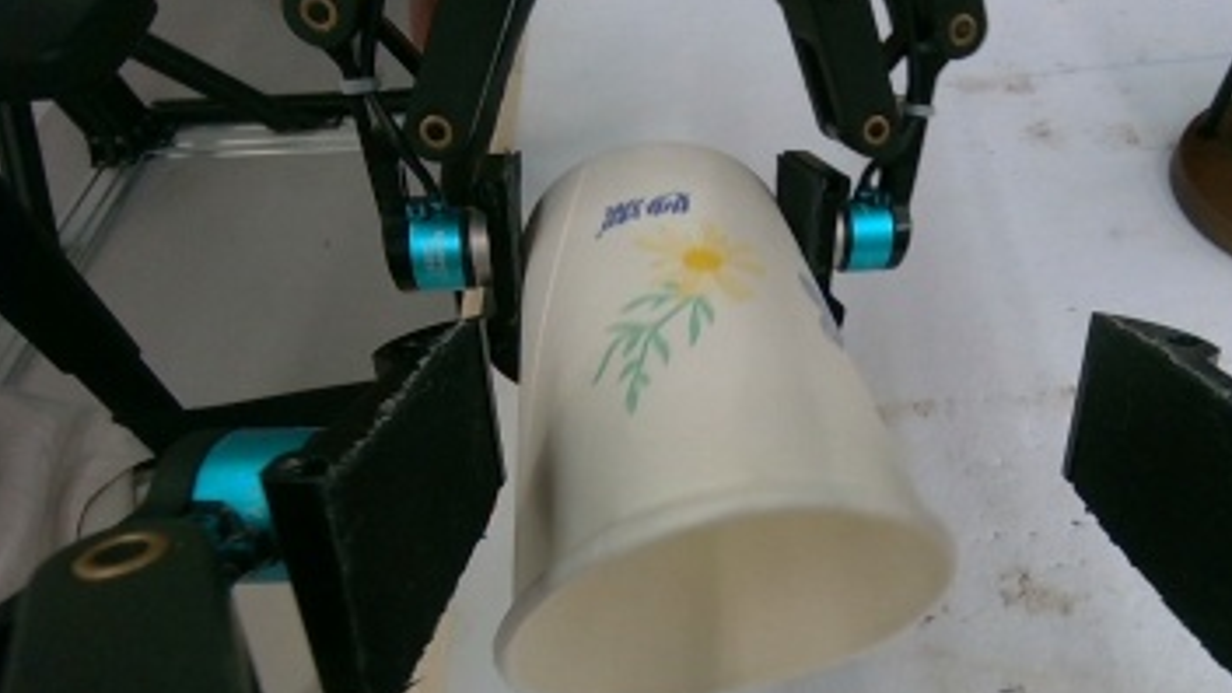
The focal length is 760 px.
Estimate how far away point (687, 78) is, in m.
0.378
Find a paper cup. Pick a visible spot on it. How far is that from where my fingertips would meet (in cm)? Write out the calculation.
Where the fingertips would meet: at (784, 445), depth ~ 11.2 cm
Paper cup: at (743, 558), depth ~ 9.9 cm
Ahead = object depth - fingertip depth = 9.9 - 11.2 = -1.3 cm
Right of the fingertips ~ -0.6 cm
Down from the fingertips ~ 1.4 cm
Distance = sqrt(ahead**2 + right**2 + down**2) = sqrt((-1.3)**2 + (-0.6)**2 + 1.4**2) = 2.0 cm
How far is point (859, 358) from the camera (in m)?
0.276
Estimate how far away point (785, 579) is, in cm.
10.4
